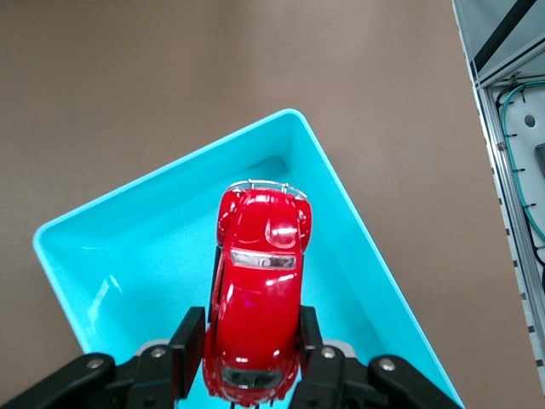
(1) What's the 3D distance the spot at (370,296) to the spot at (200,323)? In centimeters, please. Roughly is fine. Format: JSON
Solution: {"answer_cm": 23}
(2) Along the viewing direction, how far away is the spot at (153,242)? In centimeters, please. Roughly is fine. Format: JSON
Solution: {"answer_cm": 36}
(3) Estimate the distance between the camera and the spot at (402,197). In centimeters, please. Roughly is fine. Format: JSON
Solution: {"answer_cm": 40}
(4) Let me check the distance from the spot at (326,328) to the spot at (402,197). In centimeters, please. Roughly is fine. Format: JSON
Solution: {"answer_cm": 18}
